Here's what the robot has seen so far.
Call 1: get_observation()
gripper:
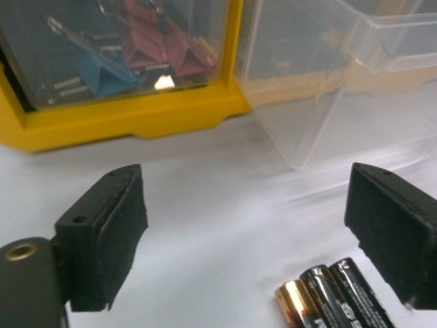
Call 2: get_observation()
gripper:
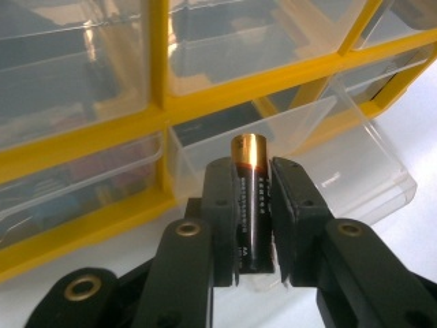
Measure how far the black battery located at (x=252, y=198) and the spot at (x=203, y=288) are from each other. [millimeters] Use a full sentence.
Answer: As the crow flies, the black battery located at (x=252, y=198) to the spot at (x=203, y=288) is 51 mm.
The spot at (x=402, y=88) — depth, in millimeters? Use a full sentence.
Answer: The spot at (x=402, y=88) lies at roughly 283 mm from the camera.
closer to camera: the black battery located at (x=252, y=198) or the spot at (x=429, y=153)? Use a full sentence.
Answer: Of the black battery located at (x=252, y=198) and the spot at (x=429, y=153), the lower depth value goes to the black battery located at (x=252, y=198).
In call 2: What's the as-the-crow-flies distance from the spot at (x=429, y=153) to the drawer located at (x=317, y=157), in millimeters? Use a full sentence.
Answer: The drawer located at (x=317, y=157) lies at a distance from the spot at (x=429, y=153) of about 139 mm.
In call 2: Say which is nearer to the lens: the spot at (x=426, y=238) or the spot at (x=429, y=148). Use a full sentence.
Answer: Looking at the spot at (x=426, y=238) and the spot at (x=429, y=148), the camera sits closer to the spot at (x=426, y=238).
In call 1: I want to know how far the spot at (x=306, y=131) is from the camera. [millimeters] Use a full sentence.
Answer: Looking through the camera, the spot at (x=306, y=131) is about 139 mm away.
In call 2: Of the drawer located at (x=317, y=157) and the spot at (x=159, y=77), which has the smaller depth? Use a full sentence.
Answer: Of the spot at (x=159, y=77) and the drawer located at (x=317, y=157), the one nearer the lens is the spot at (x=159, y=77).
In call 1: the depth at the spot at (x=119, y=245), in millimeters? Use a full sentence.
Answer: The z-distance from the camera to the spot at (x=119, y=245) is 77 mm.
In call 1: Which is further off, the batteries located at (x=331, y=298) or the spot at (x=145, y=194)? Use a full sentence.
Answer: Comparing the batteries located at (x=331, y=298) with the spot at (x=145, y=194), the object at greater depth is the spot at (x=145, y=194).
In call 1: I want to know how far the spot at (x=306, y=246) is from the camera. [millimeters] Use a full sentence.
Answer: The camera's distance to the spot at (x=306, y=246) comes out to 154 mm.
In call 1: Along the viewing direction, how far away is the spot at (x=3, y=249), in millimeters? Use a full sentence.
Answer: Seen from the camera, the spot at (x=3, y=249) lies at a depth of 63 mm.
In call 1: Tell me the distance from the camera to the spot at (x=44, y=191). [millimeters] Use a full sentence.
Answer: Looking through the camera, the spot at (x=44, y=191) is about 158 mm away.
